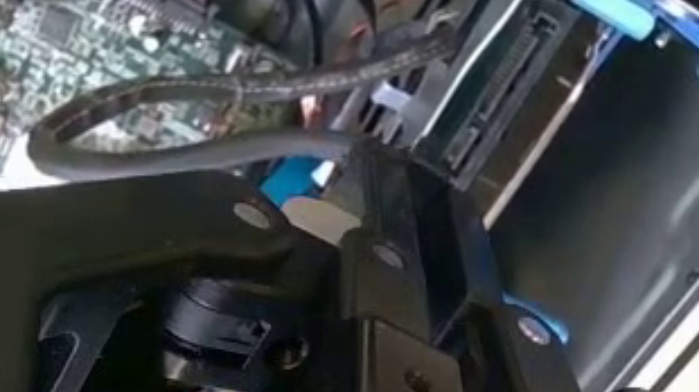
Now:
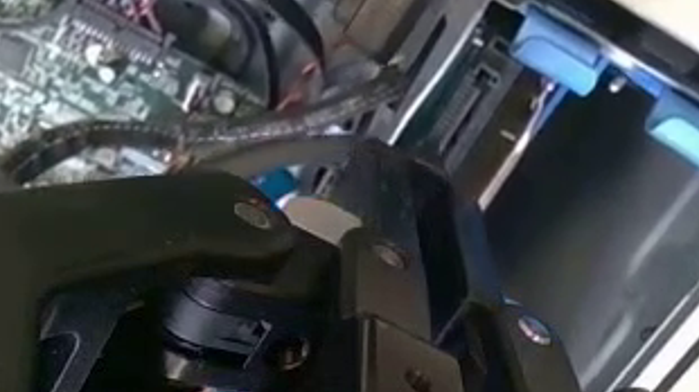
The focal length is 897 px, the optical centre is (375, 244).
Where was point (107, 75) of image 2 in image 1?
[150, 45]
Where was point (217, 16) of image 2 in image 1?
out of view
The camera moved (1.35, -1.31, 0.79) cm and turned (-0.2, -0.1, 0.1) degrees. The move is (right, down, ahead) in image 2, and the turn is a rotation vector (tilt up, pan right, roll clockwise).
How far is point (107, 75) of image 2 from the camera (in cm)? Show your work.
Match in image 1: (150, 45)
Lens distortion: small
Without the rotation = (150, 45) rotated by (0.2, 0.1, -0.1) degrees = (151, 42)
Disparity in x = 151 - 107 = 44 px
Pixels from centre = 151 - 375 = -224 px
Depth = (focal length · move right - pixels from centre · move ahead) / disparity = (897 · 1.35 - (-224) · 0.79) / 44 = (1210.95 - (-176.96)) / 44 = 1387.91 / 44 = 31.5 cm
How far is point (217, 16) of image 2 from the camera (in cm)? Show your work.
Match in image 1: out of view, so can't triangulate
Depth ≈ 31.0 cm
